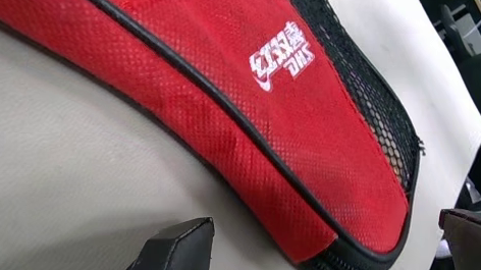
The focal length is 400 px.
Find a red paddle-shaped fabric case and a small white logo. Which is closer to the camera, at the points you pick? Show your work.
Red paddle-shaped fabric case: at (222, 37), depth ≈ 11.1 cm
Small white logo: at (287, 52), depth ≈ 13.4 cm
Compare the depths: 11.1 < 13.4
Answer: red paddle-shaped fabric case
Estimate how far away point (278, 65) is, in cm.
12.8
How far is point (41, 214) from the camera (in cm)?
8.1
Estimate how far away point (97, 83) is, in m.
0.099
